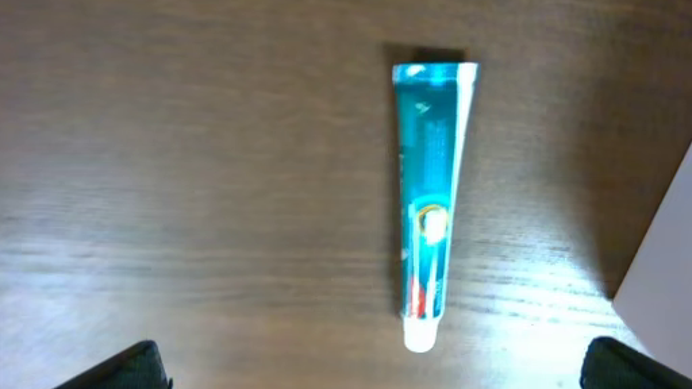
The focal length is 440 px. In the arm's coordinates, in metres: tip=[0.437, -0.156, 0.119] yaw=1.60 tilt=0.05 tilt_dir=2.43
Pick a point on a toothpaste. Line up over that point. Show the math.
Toothpaste: at (429, 195)
Going straight down, the gripper lands at: (369, 170)
Gap right in the image: about 0.026 m
Gap up in the image: about -0.006 m
Image right, in the arm's axes = (cos(yaw), sin(yaw)) = (cos(1.60), sin(1.60)) = (-0.029, 1.000)
Image up, in the arm's axes = (-sin(yaw), cos(yaw)) = (-1.000, -0.029)
Move = gap right * image right + gap up * image up = 0.026 * (-0.029, 1.000) + (-0.006) * (-1.000, -0.029) = (0.005, 0.026) m
Target = tip + move = (0.437, -0.156) + (0.005, 0.026) = (0.442, -0.130) m
Length of the move = sqrt(0.005^2 + 0.026^2) = 0.026 m
Lined up to begin with (within 0.02 m)? 0.026 >= 0.02, so no
